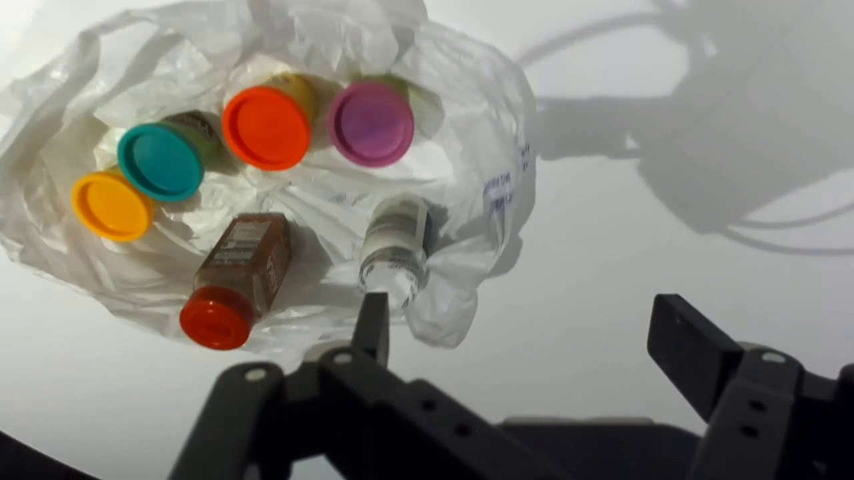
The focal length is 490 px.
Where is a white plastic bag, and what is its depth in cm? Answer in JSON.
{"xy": [161, 62], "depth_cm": 29.7}
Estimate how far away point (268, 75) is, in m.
0.313
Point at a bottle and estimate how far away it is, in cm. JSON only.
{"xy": [247, 262], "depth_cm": 33.2}
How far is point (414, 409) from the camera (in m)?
0.090
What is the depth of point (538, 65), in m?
0.314
